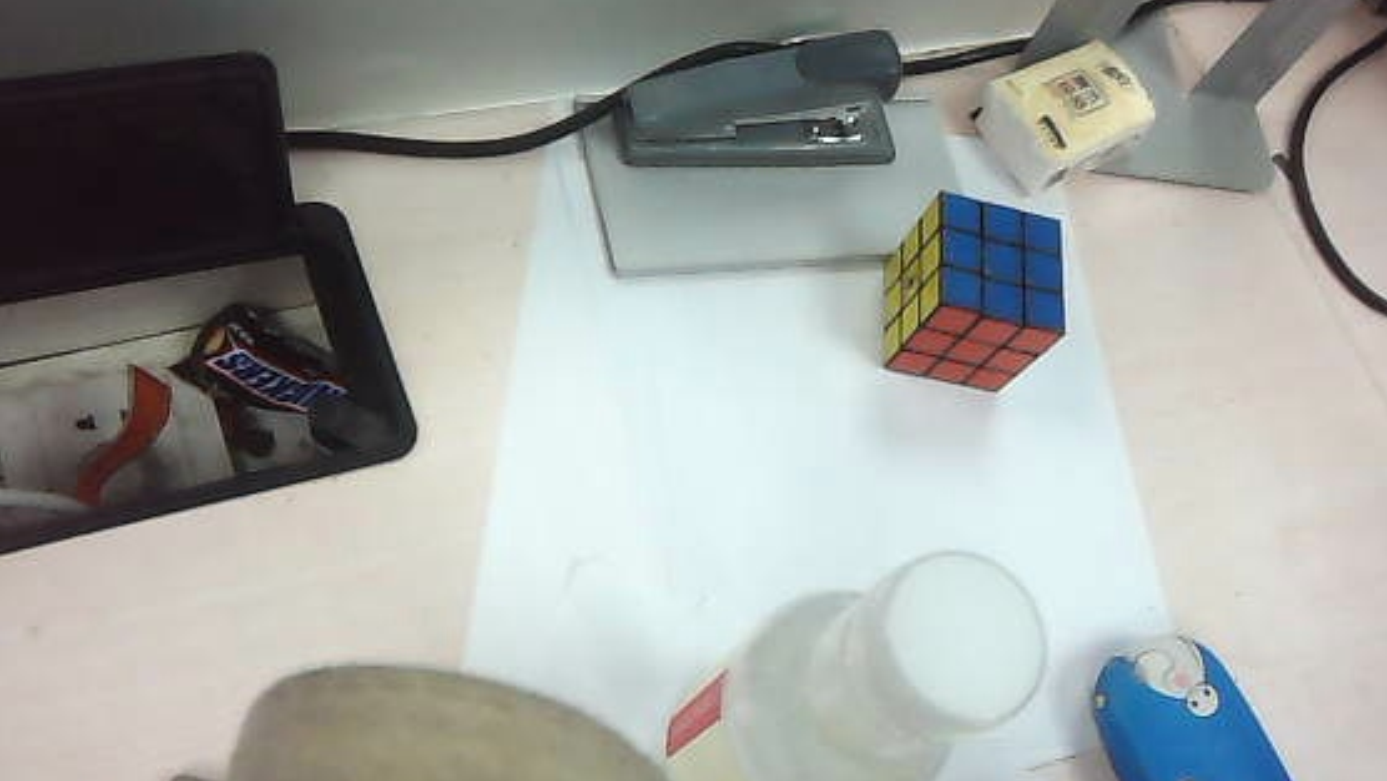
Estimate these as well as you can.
<question>Give me the range from the camera to the cube seen at (x=974, y=280). Roughly is fine.</question>
<answer>Roughly 47 cm from the viewpoint.</answer>
<question>Tell me the width of the cube seen at (x=974, y=280) in the real world. Roughly is fine.</question>
<answer>8 cm, roughly.</answer>
